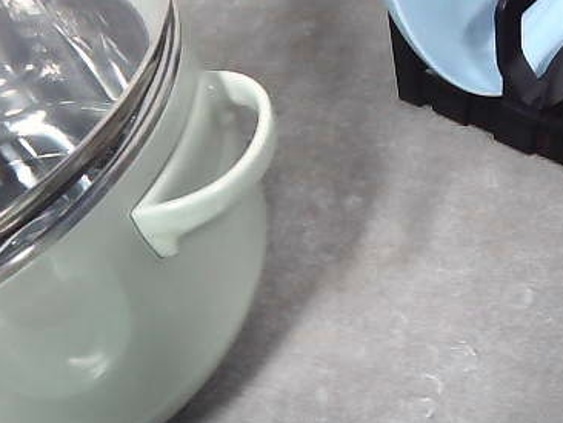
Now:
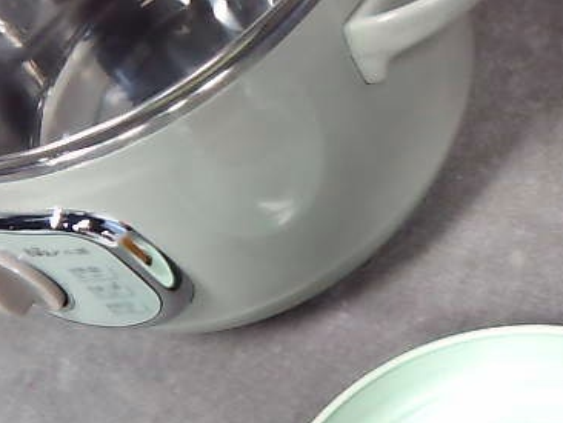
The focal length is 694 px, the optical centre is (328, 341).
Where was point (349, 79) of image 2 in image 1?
[144, 254]
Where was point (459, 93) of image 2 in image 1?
[254, 253]
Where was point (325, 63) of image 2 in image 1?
[118, 244]
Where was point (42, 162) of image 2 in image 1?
out of view
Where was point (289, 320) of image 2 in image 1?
out of view
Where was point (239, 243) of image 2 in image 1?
[44, 410]
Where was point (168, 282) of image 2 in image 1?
out of view
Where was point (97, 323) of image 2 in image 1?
out of view
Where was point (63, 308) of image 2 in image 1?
out of view
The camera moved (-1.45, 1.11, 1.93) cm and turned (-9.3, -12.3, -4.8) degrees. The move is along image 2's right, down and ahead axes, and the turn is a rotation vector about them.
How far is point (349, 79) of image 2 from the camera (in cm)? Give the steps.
Match in image 1: (144, 254)
Lens distortion: small
With the camera's turn undone = (144, 254) rotated by (9.3, 12.3, 4.8) degrees = (306, 131)
Parallax in y = 131 - 79 = 52 px
Pixels from centre = 131 - 341 = -210 px
Depth = (focal length * move down - pixels from centre * move ahead) / parallax = (694 * 1.11 - (-210) * 1.93) / 52 = (770.34 - (-405.3)) / 52 = 1175.64 / 52 = 22.6 cm
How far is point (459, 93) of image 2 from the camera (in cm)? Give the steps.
Match in image 1: (254, 253)
Lens distortion: small
With the camera's turn undone = (254, 253) rotated by (9.3, 12.3, 4.8) degrees = (417, 135)
Parallax in x = 417 - 459 = -42 px
Pixels from centre = 417 - 328 = 89 px
Depth = (focal length * move right - pixels from centre * move ahead) / parallax = (694 * (-1.45) - 89 * 1.93) / (-42) = (-1006.3 - 171.77) / (-42) = -1178.07 / (-42) = 28.0 cm
